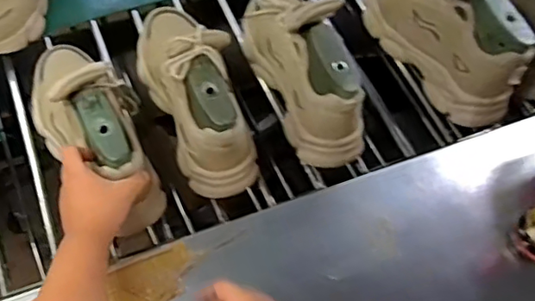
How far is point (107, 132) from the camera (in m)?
0.638
